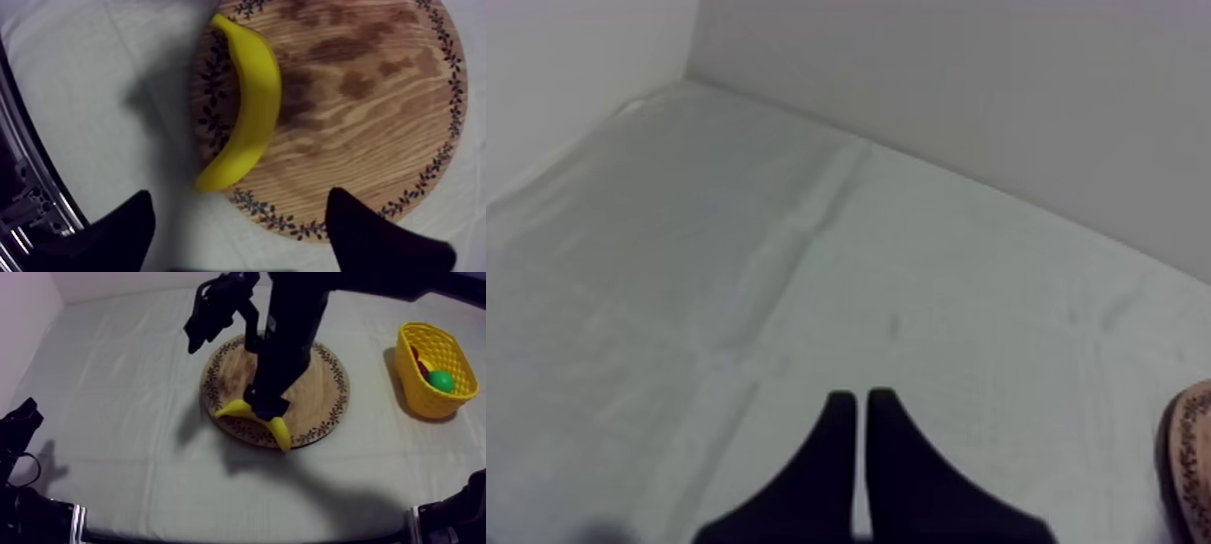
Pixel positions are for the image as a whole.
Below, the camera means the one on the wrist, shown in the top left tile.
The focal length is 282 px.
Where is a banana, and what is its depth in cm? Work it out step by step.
Pixel: (254, 94)
Edge pixels: (234, 183), (248, 29)
Size in pixels = sqrt((248 - 234)^2 + (183 - 29)^2) = 155 px
Actual size: about 12.4 cm
Depth = focal length * actual size / size in pixels = 282 * 12.4 / 155 = 22.6 cm
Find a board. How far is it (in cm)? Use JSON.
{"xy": [361, 137], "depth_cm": 26.5}
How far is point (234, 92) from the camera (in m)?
0.24
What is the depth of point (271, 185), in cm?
26.5
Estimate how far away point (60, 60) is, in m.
0.22
